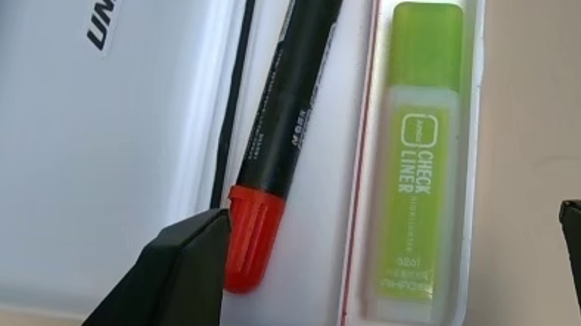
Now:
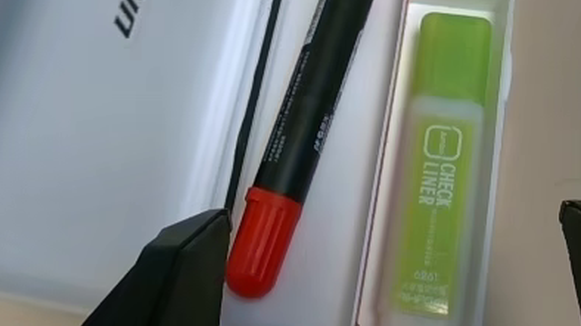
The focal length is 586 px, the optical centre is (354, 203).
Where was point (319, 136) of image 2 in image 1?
[297, 131]
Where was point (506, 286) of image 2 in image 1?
[489, 268]
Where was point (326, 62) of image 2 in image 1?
[300, 58]
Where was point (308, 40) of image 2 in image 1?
[282, 38]
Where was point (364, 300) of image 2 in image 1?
[351, 289]
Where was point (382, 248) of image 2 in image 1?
[366, 237]
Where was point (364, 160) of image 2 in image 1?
[344, 152]
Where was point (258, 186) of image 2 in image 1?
[241, 184]
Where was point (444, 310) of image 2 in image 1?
[428, 294]
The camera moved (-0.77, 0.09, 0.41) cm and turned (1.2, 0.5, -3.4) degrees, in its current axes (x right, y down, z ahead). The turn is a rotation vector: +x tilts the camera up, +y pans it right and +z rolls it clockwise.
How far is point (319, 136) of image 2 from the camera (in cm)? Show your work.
Match in image 1: (297, 131)
Lens distortion: small
Without the rotation = (297, 131) rotated by (-1.2, -0.5, 3.4) degrees = (296, 140)
Disparity in x = 296 − 319 = -23 px
Pixels from centre = 296 − 354 = -58 px
Depth = (focal length × move right − pixels from centre × move ahead) / disparity = (586 × (-0.77) − (-58) × 0.41) / (-23) = (-451.22 − (-23.78)) / (-23) = -427.44 / (-23) = 18.6 cm
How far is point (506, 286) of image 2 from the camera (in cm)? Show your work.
Match in image 1: (489, 268)
Lens distortion: small
Without the rotation = (489, 268) rotated by (-1.2, -0.5, 3.4) degrees = (480, 288)
Disparity in x = 480 − 506 = -26 px
Pixels from centre = 480 − 354 = 126 px
Depth = (focal length × move right − pixels from centre × move ahead) / disparity = (586 × (-0.77) − 126 × 0.41) / (-26) = (-451.22 − 51.66) / (-26) = -502.88 / (-26) = 19.3 cm
